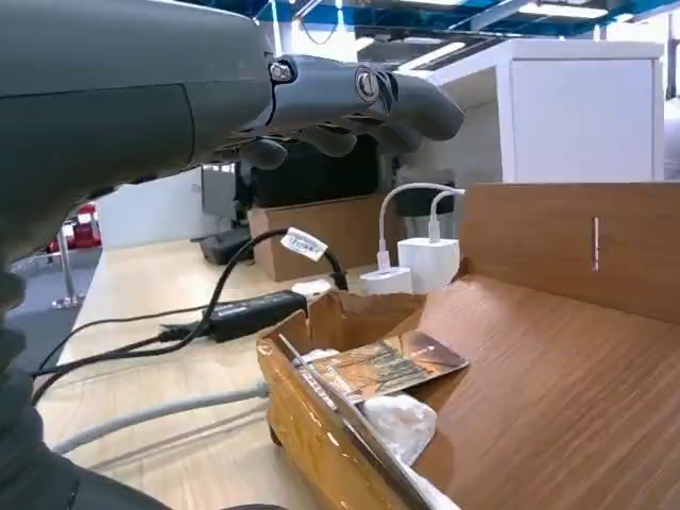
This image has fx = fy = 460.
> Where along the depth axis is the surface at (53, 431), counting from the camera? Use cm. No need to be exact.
Somewhere near 33 centimeters.
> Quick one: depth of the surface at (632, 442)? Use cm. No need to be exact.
15 centimeters or so.
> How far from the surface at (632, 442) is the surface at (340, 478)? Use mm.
Straight line: 98 millimeters.
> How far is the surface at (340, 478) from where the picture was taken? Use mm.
It's 165 millimeters away.
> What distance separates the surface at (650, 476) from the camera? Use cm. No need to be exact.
Somewhere near 14 centimeters.
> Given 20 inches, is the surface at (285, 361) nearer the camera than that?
Yes.
